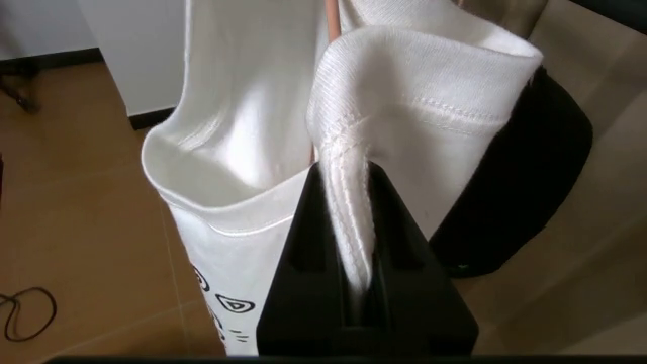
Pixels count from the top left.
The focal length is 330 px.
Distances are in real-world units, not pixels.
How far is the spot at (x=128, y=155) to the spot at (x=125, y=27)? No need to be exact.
about 56 cm
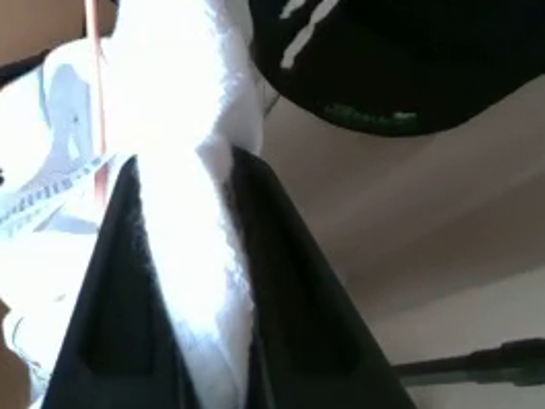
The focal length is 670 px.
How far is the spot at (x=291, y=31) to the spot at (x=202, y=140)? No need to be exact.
about 46 cm
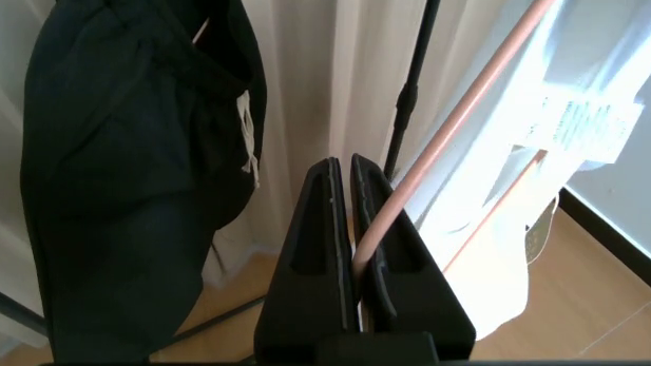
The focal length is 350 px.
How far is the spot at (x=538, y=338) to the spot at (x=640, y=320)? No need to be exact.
about 33 cm
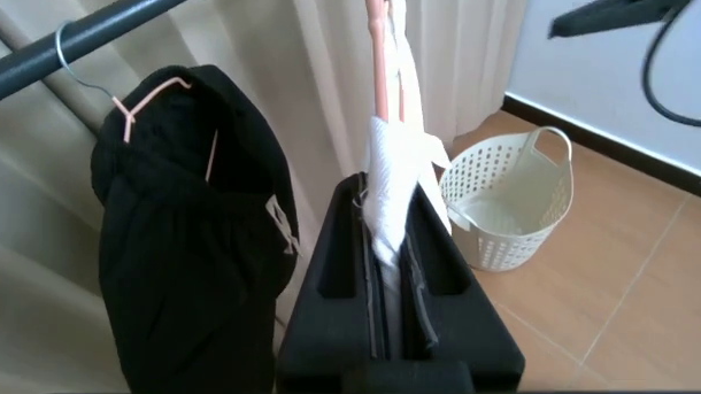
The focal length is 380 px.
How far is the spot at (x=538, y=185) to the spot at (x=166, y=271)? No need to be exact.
about 121 cm
